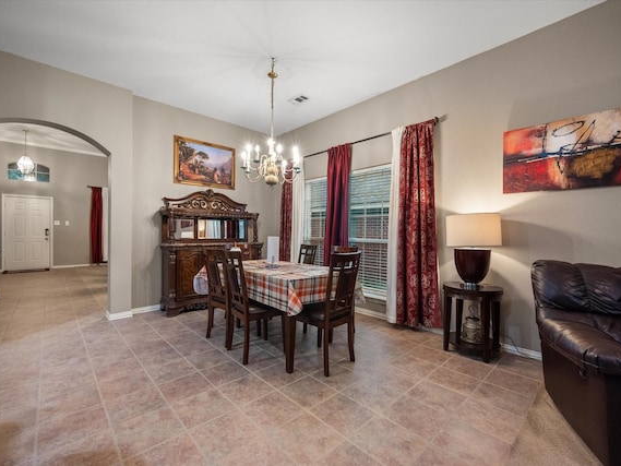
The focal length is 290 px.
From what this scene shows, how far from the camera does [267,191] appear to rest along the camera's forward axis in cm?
563

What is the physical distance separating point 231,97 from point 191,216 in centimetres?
185

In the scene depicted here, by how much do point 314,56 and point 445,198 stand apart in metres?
2.18

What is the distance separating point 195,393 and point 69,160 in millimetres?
8656

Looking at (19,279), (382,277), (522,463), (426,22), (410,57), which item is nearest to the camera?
(522,463)

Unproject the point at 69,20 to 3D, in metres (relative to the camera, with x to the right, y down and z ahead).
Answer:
(-2.23, -1.97, 2.56)

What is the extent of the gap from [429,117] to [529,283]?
2.12m

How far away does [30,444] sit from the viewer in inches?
59.0

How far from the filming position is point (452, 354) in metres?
2.85

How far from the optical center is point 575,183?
257 cm

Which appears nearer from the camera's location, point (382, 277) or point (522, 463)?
point (522, 463)

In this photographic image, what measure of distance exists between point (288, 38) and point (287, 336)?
285 cm

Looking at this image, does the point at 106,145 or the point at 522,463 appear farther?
the point at 106,145

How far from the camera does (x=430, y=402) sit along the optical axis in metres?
2.02

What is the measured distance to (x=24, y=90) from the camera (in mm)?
3101

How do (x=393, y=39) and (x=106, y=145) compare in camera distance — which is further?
(x=106, y=145)

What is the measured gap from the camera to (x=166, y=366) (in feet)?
8.03

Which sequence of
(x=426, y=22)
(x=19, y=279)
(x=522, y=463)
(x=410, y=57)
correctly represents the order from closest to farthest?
(x=522, y=463), (x=426, y=22), (x=410, y=57), (x=19, y=279)

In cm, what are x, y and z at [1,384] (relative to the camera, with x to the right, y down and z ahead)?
(-233, 114, 207)

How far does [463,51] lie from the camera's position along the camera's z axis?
10.1ft

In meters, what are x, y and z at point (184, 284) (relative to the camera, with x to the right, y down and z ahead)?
(-1.79, 0.73, 4.00)

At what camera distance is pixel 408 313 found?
344 centimetres

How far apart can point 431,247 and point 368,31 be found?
7.69 ft
